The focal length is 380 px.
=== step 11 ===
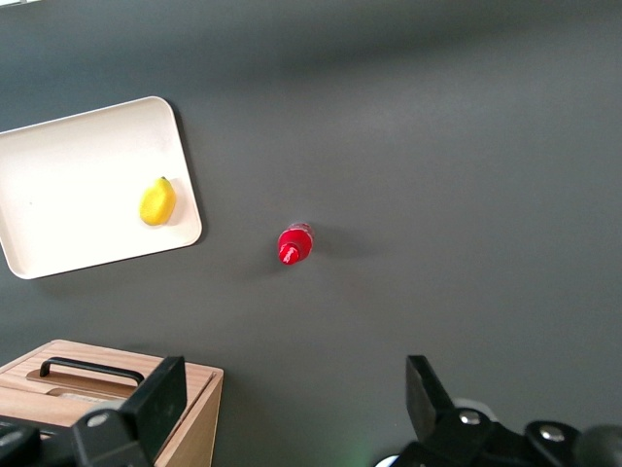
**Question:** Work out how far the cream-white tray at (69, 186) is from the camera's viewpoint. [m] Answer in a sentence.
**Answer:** The distance from the camera to the cream-white tray at (69, 186) comes out to 0.667 m.

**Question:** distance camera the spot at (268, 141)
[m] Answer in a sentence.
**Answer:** The range from the camera to the spot at (268, 141) is 0.650 m.

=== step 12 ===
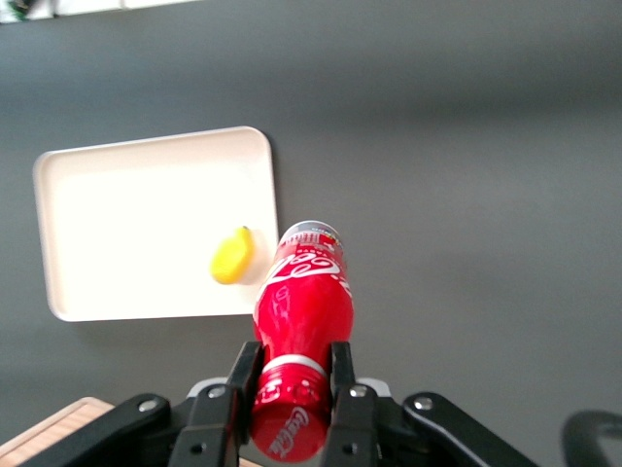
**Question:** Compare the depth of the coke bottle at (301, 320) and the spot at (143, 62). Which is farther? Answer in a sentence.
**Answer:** Checking the coke bottle at (301, 320) against the spot at (143, 62), the farther from the camera turns out to be the spot at (143, 62).

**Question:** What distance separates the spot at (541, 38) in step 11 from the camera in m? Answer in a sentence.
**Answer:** From where the picture was taken, the spot at (541, 38) in step 11 is about 0.615 m away.

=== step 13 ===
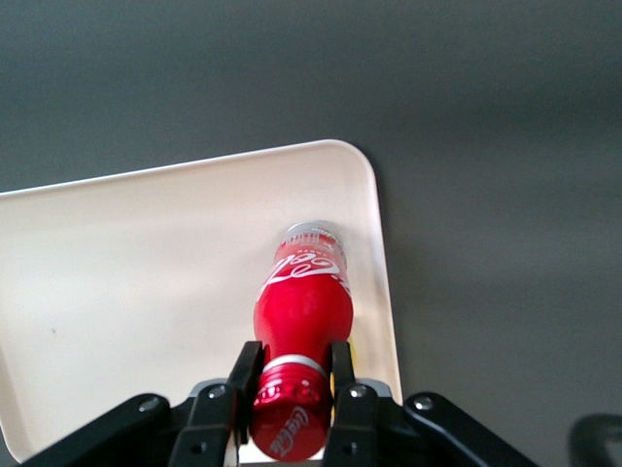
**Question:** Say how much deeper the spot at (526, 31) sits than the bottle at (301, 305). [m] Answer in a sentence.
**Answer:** From the camera, the spot at (526, 31) is more distant than the bottle at (301, 305) by 0.105 m.

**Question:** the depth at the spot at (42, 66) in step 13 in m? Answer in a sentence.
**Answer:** In camera coordinates, the spot at (42, 66) in step 13 has a depth of 0.293 m.

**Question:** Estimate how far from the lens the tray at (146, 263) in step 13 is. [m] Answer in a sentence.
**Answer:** The camera sees the tray at (146, 263) in step 13 at a depth of 0.310 m.

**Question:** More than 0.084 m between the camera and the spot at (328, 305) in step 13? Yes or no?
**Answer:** Yes

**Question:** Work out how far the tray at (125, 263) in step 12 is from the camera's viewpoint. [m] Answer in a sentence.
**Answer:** The tray at (125, 263) in step 12 sits 0.553 m from the camera.

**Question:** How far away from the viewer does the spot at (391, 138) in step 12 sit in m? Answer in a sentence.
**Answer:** The spot at (391, 138) in step 12 has a depth from the camera of 0.495 m.

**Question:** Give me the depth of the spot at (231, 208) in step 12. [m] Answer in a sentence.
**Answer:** The distance from the camera to the spot at (231, 208) in step 12 comes out to 0.527 m.

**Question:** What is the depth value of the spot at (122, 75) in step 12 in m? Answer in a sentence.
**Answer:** Relative to the camera, the spot at (122, 75) in step 12 sits at a depth of 0.540 m.

